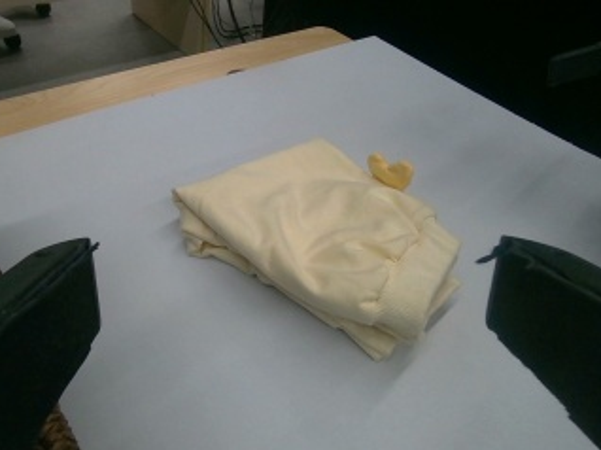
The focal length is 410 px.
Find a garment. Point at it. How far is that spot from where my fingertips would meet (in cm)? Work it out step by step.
Where the fingertips would meet: pixel (284, 254), depth ≈ 11.4 cm
Garment: pixel (322, 235), depth ≈ 30.2 cm
Forward = object depth − fingertip depth = 30.2 − 11.4 = 18.8 cm
Right of the fingertips ≈ 4.4 cm
Down from the fingertips ≈ -0.1 cm
Distance = √(forward² + right² + down²) = √(18.8² + 4.4² + (-0.1)²) = 19.3 cm
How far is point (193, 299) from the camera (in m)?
0.291
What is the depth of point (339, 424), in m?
0.246
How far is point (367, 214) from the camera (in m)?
0.303
